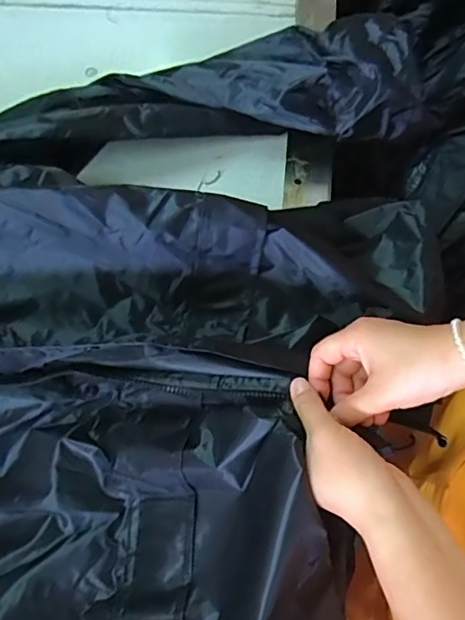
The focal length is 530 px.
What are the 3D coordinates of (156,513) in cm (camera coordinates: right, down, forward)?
(-5.9, 16.3, 43.3)

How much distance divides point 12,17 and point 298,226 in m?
0.491

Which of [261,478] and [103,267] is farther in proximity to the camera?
[103,267]

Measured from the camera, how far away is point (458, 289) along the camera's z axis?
746 mm

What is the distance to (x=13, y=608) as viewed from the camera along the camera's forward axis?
412 mm

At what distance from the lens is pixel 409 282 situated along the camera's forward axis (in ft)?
1.576

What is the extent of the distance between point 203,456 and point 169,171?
1.057ft

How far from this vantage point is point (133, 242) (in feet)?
1.499

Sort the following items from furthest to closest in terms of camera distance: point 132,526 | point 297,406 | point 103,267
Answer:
point 103,267 > point 132,526 > point 297,406

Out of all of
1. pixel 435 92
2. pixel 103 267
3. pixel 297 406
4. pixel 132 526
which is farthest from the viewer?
pixel 435 92

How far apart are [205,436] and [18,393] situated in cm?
17.4

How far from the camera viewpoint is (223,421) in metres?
0.413

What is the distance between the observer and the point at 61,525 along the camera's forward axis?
437 millimetres

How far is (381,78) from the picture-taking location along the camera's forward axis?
49.4 centimetres

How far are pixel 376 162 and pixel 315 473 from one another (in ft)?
2.216

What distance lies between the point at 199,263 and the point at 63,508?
22.8 cm

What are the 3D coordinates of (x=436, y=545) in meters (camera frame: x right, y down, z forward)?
(0.122, 0.140, 0.304)

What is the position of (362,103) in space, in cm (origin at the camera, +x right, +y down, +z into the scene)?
(12.8, -20.2, 50.1)

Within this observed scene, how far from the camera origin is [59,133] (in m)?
0.530

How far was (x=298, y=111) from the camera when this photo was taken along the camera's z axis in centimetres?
51.8

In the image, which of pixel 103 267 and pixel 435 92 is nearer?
pixel 103 267

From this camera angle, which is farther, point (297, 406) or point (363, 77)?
point (363, 77)

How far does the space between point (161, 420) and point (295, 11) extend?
1.722 ft
